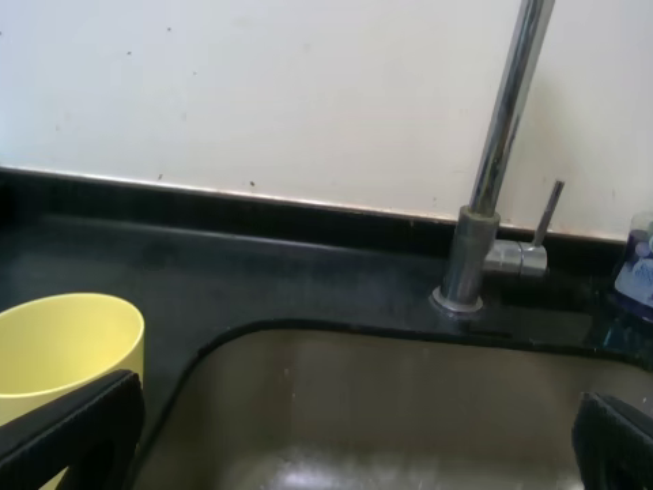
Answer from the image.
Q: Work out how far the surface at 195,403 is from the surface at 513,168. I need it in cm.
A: roughly 40.2 cm
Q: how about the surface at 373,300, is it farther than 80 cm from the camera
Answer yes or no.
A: no
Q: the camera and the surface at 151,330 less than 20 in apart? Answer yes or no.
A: yes
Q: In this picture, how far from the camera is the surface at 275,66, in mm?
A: roughly 490 mm
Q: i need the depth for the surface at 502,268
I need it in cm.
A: roughly 44.6 cm
